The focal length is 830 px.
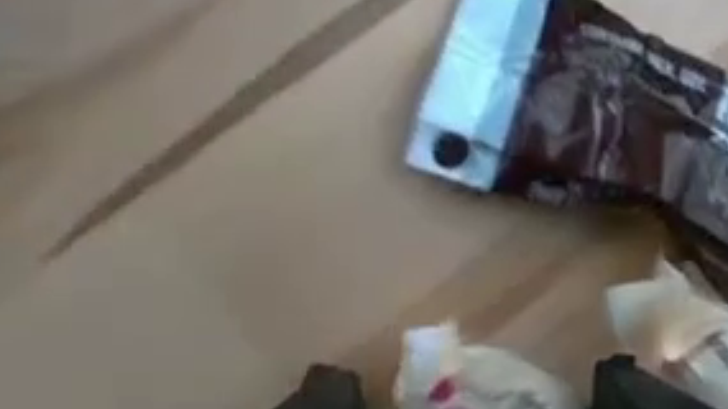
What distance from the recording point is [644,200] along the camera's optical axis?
0.109 metres

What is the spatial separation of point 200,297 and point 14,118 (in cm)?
3.1

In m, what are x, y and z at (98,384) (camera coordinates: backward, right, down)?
(-0.104, -0.033, 0.023)

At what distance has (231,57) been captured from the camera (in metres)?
0.107

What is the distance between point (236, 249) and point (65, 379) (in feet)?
0.087

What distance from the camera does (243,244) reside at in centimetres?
10.7

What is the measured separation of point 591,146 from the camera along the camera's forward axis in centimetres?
10.8

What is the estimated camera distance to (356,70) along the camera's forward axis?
4.34 inches

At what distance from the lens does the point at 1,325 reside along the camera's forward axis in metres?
0.102

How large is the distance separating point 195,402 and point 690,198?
7.1 cm

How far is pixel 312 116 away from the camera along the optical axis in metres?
0.109

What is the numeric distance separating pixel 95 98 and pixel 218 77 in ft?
0.049

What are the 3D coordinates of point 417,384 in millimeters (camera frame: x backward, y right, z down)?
(-100, 7, 22)

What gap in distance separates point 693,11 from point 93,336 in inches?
3.73

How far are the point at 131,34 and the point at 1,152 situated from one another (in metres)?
0.021

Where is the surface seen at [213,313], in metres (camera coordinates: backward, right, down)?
(-0.107, -0.019, 0.014)

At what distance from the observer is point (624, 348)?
117mm

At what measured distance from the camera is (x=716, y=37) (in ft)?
0.398
